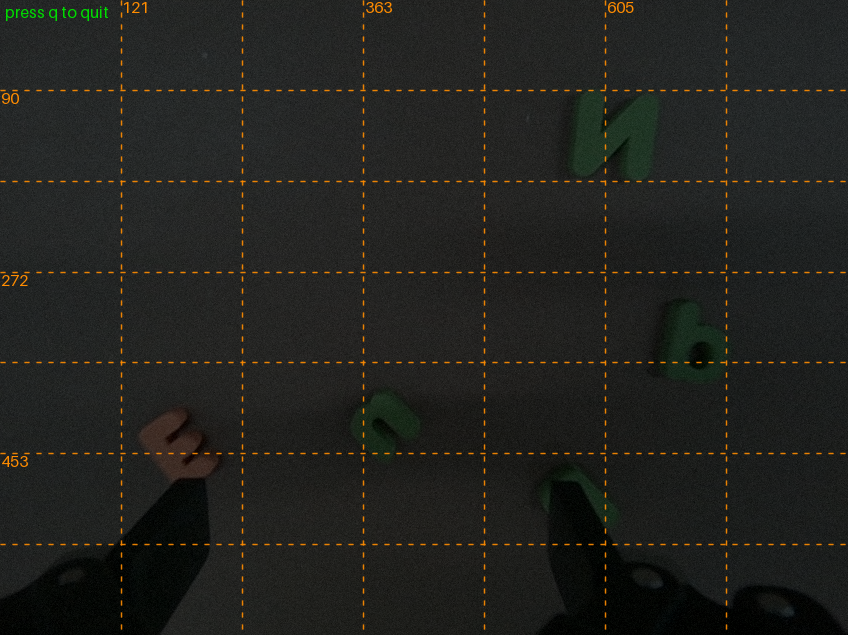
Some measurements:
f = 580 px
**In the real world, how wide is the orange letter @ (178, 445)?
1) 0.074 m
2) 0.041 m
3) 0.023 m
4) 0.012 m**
3)

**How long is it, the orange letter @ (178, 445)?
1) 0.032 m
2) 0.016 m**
1)

